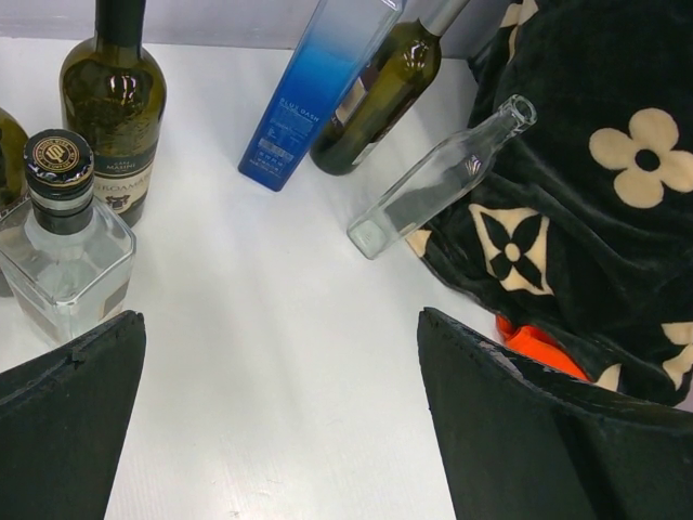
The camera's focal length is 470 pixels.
1. If a robot wrongly reported which side of the wine bottle seen at <114, 86> the dark bottle seen at <401, 70> is on, what did it report, right or left? Return JSON.
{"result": "left"}
2. If the wine bottle seen at <114, 86> were removed, would the number of items to the right of the gripper, from the camera's view, go down? Return JSON.
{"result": "no"}
3. To come at the dark bottle seen at <401, 70> from its side facing away from the gripper, should you approach it from its left or right, in the camera's view? Return JSON.
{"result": "right"}
